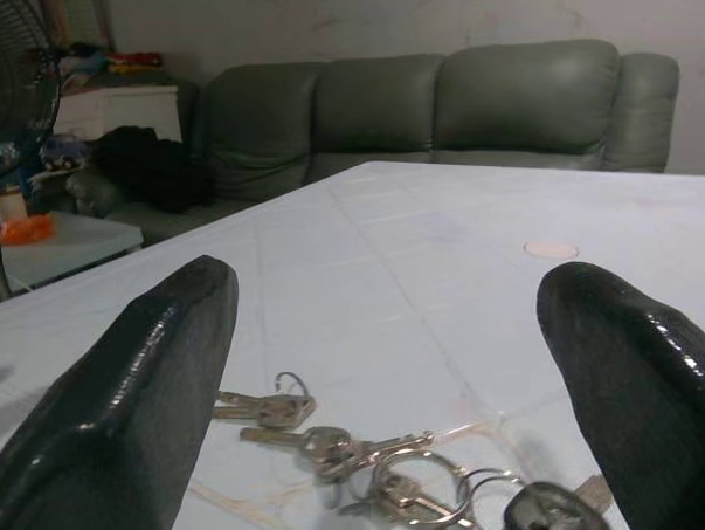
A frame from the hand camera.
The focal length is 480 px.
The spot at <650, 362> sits 0.068 meters from the camera.
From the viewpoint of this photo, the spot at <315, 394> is 0.249 meters away.
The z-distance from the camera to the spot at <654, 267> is 0.389 meters.
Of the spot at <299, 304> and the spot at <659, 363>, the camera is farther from the spot at <299, 304>.
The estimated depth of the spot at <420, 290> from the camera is 0.367 meters.
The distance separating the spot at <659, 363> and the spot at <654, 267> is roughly 0.383 meters.
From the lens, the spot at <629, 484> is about 0.074 meters away.
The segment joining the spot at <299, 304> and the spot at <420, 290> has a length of 0.093 meters.
